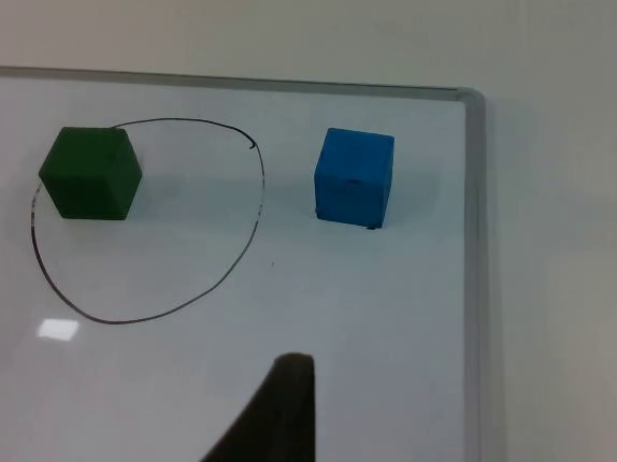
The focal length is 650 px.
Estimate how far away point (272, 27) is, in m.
0.67
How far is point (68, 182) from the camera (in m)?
0.45
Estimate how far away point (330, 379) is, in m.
0.40
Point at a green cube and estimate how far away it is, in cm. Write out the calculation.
Pixel: (90, 172)
Endpoints: (39, 173), (141, 173)
Apparent size = 141 − 39 = 102 px
Physical size ≈ 7.6 cm
Depth = focal length × physical size ÷ apparent size = 650 × 7.6 ÷ 102 = 48.4 cm
